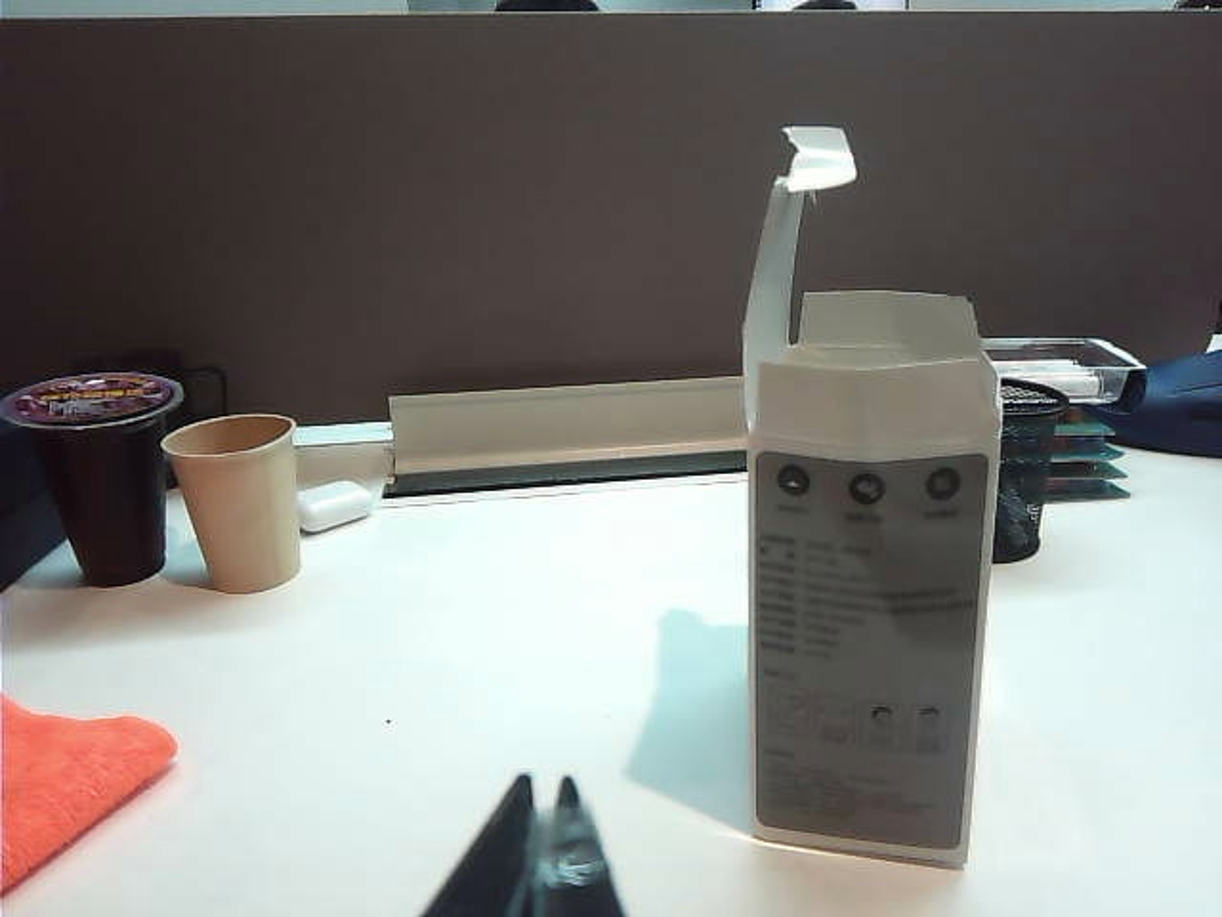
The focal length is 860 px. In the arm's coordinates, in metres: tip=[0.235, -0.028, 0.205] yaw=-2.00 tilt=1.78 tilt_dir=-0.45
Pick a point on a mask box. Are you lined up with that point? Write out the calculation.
Mask box: at (877, 575)
Going straight down, the gripper lands: below the image
Gap right in the image ≈ 0.086 m
Gap up in the image ≈ 0.179 m
Image right, in the arm's axes = (cos(yaw), sin(yaw)) = (cos(-2.00), sin(-2.00)) = (-0.416, -0.909)
Image up, in the arm's axes = (-sin(yaw), cos(yaw)) = (0.909, -0.416)
Move = gap right × image right + gap up × image up = 0.086 × (-0.416, -0.909) + 0.179 × (0.909, -0.416) = (0.127, -0.153) m
New position = tip + move = (0.235, -0.028) + (0.127, -0.153) = (0.362, -0.181) m
Distance to move = √(0.127² + (-0.153)²) = 0.199 m
Lined up (within 0.02 m)? 0.199 ≥ 0.02, so no
